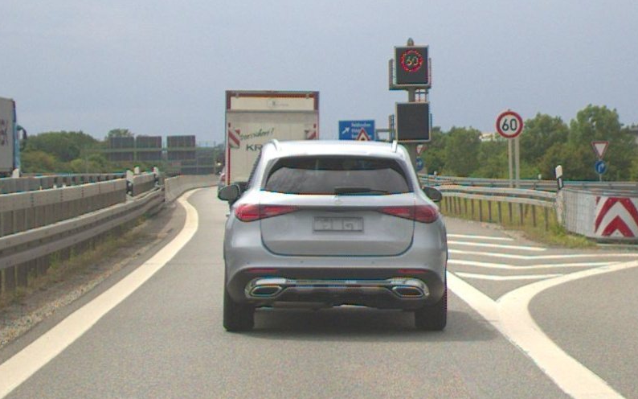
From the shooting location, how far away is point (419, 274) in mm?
21270

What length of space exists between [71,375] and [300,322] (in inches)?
244

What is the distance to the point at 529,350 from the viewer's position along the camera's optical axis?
21.0 metres

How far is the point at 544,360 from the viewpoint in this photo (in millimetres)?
19619

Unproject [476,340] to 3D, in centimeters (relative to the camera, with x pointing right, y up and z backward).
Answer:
(125, -112, -2198)

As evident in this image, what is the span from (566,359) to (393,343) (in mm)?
2049

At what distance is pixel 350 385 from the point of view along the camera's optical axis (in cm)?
1786

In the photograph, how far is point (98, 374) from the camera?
740 inches

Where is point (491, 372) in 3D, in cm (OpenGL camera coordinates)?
(118, -117, -1880)

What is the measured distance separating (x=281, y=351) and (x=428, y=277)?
5.04 ft

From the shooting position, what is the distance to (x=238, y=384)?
1785 centimetres

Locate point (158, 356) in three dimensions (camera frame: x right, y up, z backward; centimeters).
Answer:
(-119, -116, -2048)

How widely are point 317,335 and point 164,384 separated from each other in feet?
15.1

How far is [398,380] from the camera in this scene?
59.5 ft

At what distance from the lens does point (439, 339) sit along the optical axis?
22.0 meters

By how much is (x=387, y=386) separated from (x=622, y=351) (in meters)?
3.61

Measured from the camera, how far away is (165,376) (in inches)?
736
